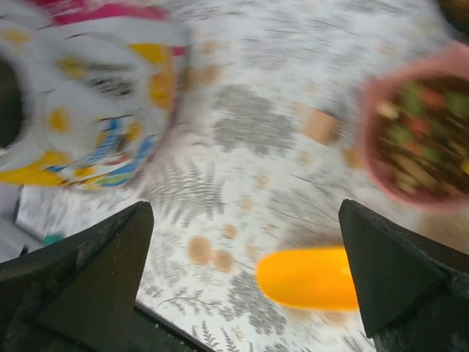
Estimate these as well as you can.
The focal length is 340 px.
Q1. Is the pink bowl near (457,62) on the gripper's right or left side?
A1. Right

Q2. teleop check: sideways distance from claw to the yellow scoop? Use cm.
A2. Right: 6.0 centimeters

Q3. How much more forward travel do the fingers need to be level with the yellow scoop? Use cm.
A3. 5.8 centimeters

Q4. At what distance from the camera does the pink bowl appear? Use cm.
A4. 27.0 centimeters

